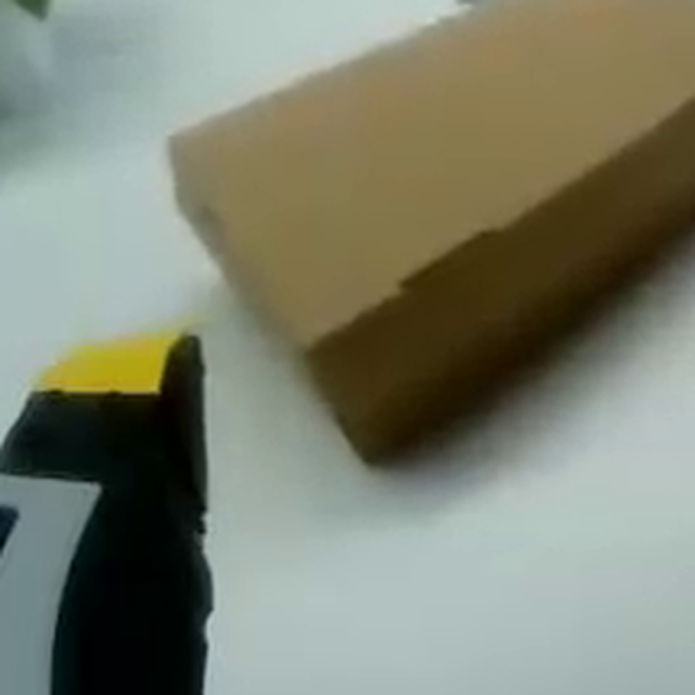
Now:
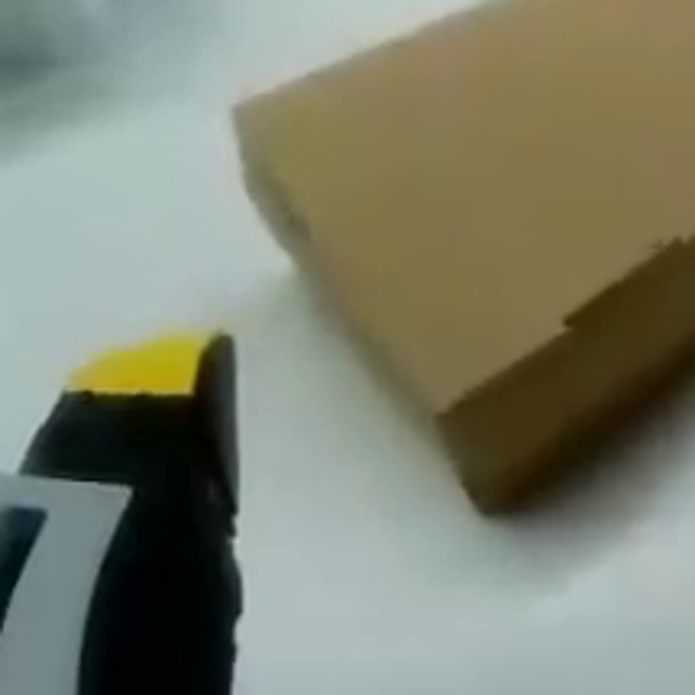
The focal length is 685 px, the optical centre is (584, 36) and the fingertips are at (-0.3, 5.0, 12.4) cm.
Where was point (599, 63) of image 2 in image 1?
[456, 96]
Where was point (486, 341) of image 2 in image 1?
[347, 300]
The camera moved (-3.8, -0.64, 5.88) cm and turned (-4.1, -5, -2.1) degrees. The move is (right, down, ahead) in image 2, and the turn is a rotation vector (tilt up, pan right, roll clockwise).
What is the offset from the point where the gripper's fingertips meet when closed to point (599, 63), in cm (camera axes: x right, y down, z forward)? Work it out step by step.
In image 1: (456, 96)
Lens distortion: small
Without the rotation = (456, 96) rotated by (4.1, 5, 2.1) degrees = (516, 43)
Shift in x = 516 - 599 = -83 px
Pixels from centre = 516 - 584 = -68 px
Depth = (focal length · move right - pixels from centre · move ahead) / shift = (685 · (-3.8) - (-68) · 5.88) / (-83) = (-2603 - (-399.84)) / (-83) = -2203.16 / (-83) = 26.5 cm
Right of the camera = (x - centre x) · depth / focal length = (599 - 584) · 26.5 / 685 = 0.6 cm
Down from the camera = (y - centre y) · depth / focal length = (63 - 36) · 26.5 / 685 = 1.0 cm
Offset = (right, down, depth) - fingertips = (0.6, 1.0, 26.5) - (-0.3, 5.0, 12.4) = (0.9, -4.0, 14.1) cm
Would the fingertips close on that exact spot? no
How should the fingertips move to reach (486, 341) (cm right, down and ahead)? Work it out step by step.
In image 1: (347, 300)
Lens distortion: noticeable, but triangulation still works here
Without the rotation = (347, 300) rotated by (4.1, 5, 2.1) degrees = (409, 232)
Shift in y = 232 - 341 = -109 px
Pixels from centre = 232 - 36 = 196 px
Depth = (focal length · move down - pixels from centre · move ahead) / shift = (685 · (-0.64) - 196 · 5.88) / (-109) = (-438.4 - 1152.48) / (-109) = -1590.88 / (-109) = 14.6 cm
Right of the camera ≈ -2.3 cm
Down from the camera ≈ 7.0 cm
Offset = (right, down, depth) - fingertips = (-2.3, 7.0, 14.6) - (-0.3, 5.0, 12.4) = (-2.0, 2.0, 2.2) cm
Would the fingertips close on that exact spot? no
